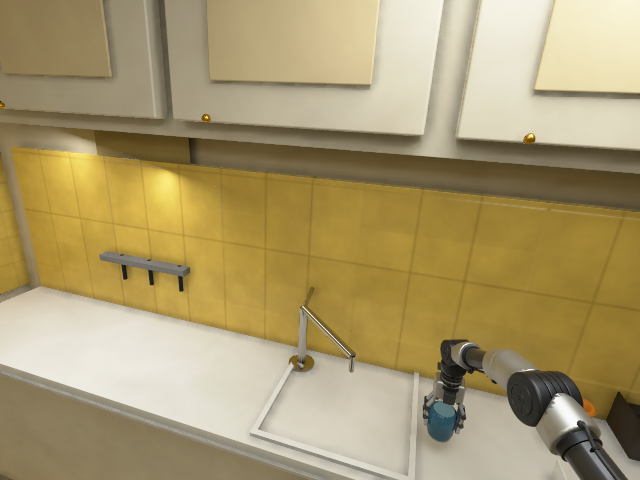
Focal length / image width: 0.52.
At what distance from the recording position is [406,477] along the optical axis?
3.288 ft

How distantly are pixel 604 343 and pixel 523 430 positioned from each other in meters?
0.409

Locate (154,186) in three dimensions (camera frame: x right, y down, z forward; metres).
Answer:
(-0.735, -0.238, 1.536)

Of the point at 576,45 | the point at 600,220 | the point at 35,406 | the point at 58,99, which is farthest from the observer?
the point at 35,406

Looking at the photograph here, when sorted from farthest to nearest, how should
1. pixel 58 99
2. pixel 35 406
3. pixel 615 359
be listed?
1. pixel 35 406
2. pixel 58 99
3. pixel 615 359

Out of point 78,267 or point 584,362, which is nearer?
point 584,362

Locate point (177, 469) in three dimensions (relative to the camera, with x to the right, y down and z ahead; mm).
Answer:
(-571, 920, 1387)

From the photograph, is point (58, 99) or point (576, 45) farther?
point (58, 99)

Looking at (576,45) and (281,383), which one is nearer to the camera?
(576,45)

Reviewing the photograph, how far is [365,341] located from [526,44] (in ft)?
3.743

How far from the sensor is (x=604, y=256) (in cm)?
111.1

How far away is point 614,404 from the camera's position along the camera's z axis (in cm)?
123.0

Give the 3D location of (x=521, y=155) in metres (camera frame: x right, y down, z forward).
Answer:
(0.587, -0.246, 1.008)

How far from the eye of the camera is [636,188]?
107.5 cm

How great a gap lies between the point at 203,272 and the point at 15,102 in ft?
3.323

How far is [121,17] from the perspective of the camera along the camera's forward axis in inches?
45.81

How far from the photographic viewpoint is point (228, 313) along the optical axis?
64.13 inches

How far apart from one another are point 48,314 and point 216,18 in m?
1.598

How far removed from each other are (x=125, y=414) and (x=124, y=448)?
37.8 centimetres

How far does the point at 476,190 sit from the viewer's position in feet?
3.965

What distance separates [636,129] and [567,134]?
0.147 meters

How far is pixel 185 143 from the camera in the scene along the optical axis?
1.453 m

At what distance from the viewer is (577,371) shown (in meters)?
1.243
